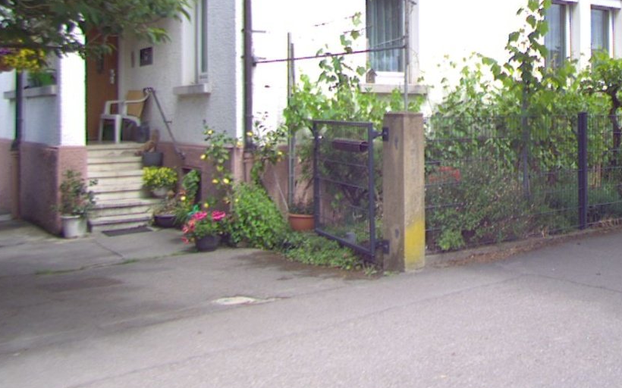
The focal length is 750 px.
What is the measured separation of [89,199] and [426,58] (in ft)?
17.0

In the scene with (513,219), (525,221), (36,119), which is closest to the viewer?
(513,219)

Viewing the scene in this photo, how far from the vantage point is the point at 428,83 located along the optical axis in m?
10.9

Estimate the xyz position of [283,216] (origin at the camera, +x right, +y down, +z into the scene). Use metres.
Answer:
(-0.31, 0.25, 9.40)

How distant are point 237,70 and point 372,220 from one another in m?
3.27

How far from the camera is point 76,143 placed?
13.3 metres

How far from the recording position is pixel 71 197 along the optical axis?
35.2ft

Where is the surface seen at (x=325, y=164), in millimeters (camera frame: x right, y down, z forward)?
(188, -331, 8686)

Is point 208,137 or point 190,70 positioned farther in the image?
point 190,70

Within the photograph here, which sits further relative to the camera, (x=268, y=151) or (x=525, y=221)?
(x=268, y=151)

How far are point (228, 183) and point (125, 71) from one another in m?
4.96

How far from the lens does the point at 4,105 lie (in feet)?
48.7

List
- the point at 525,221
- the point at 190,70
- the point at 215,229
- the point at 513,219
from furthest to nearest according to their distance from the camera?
the point at 190,70 → the point at 215,229 → the point at 525,221 → the point at 513,219

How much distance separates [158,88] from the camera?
487 inches

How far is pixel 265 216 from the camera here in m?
9.30

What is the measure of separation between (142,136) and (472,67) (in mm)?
5280

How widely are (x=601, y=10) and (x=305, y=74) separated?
7045 millimetres

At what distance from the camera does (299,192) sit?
1021 cm

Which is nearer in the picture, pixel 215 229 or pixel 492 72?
pixel 215 229

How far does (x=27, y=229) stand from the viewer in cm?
1176

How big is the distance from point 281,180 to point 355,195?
148cm

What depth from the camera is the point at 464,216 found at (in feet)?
23.5

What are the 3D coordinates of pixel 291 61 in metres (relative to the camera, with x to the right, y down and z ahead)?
(-0.23, -1.60, 9.48)
